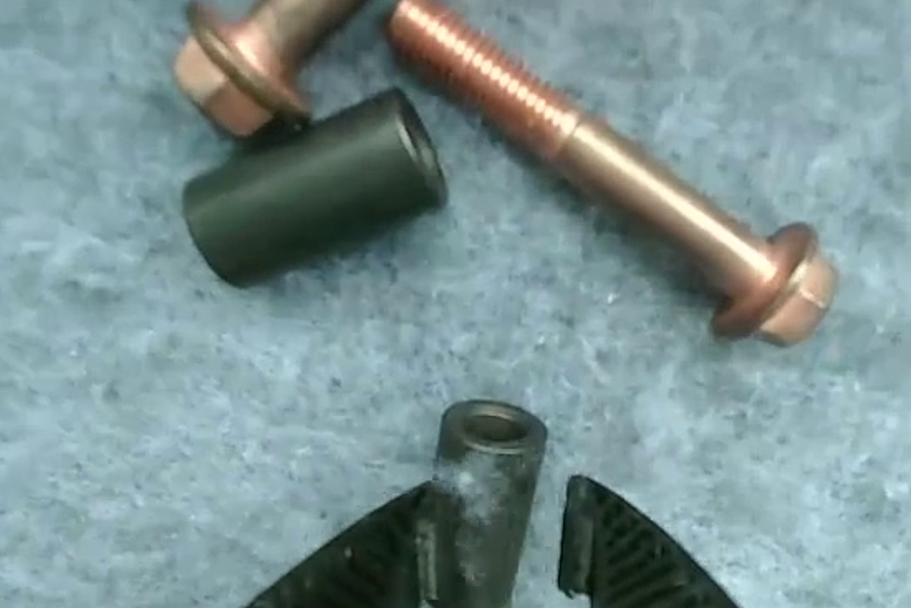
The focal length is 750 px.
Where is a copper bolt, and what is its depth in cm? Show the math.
Position in the image: (777, 279)
Opposite edges: (447, 88), (822, 316)
Size in pixels = sqrt((822 - 447)^2 + (316 - 88)^2) = 439 px
Actual size ≈ 6.3 cm
Depth = focal length * actual size / size in pixels = 750 * 6.3 / 439 = 10.8 cm
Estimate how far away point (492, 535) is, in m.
0.110
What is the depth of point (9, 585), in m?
0.145
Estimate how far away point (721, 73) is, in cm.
10.8
